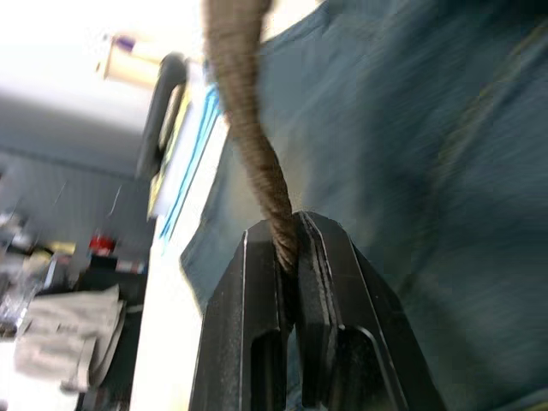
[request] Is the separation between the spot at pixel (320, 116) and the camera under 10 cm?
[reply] No.
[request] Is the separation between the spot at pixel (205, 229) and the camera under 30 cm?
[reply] No.
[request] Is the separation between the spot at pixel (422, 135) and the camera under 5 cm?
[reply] No.
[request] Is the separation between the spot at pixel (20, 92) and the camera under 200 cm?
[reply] Yes.
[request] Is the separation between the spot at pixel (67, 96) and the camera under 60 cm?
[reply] No.
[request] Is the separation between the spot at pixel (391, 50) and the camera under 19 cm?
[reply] Yes.
